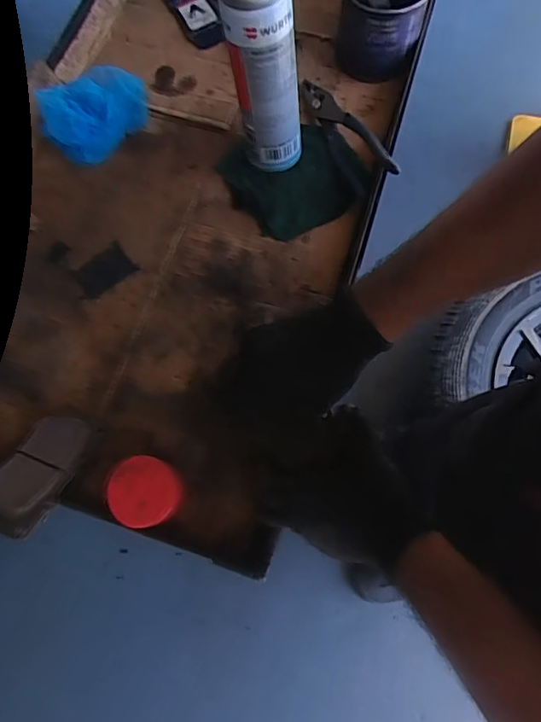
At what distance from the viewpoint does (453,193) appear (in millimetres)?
1881

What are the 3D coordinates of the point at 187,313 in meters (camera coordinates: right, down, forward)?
(-0.093, -0.053, 0.556)

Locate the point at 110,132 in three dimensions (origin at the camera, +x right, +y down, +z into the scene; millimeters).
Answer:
(-200, -285, 621)

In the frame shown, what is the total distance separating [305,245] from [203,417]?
0.754 feet

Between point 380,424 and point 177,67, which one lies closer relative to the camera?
point 177,67

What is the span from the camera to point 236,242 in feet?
1.910

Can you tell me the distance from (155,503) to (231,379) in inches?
5.86

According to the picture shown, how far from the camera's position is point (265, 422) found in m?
0.518

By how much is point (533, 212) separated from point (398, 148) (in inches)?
62.43

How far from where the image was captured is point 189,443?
20.21 inches

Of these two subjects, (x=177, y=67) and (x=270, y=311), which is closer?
(x=270, y=311)

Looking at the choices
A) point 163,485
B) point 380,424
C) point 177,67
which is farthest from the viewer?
point 380,424

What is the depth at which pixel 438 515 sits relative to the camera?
0.503 m

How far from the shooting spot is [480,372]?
3.582ft

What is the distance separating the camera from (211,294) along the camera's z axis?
0.563m

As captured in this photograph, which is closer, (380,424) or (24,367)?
(24,367)

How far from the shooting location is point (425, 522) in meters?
0.498

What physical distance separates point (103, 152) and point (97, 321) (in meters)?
0.224

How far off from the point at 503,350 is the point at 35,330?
38.44 inches

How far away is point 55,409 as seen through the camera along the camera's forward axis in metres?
0.530

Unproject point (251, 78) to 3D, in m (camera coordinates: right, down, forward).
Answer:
(-0.019, -0.277, 0.486)

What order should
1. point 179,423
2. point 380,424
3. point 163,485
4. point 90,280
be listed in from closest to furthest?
point 163,485 < point 179,423 < point 90,280 < point 380,424

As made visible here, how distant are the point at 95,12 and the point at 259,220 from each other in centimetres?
41.1
